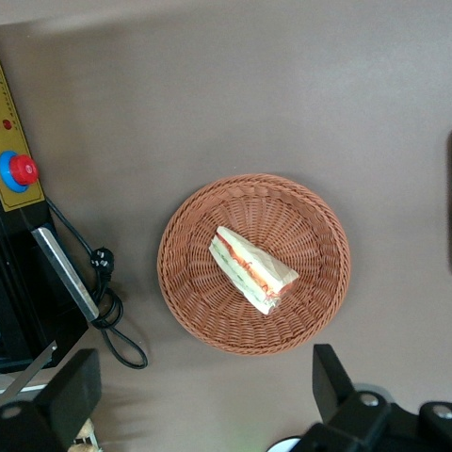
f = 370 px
the sandwich near 254,269 → the basket near 194,302 length	15.1 centimetres
width (the basket near 194,302)	29.2 centimetres
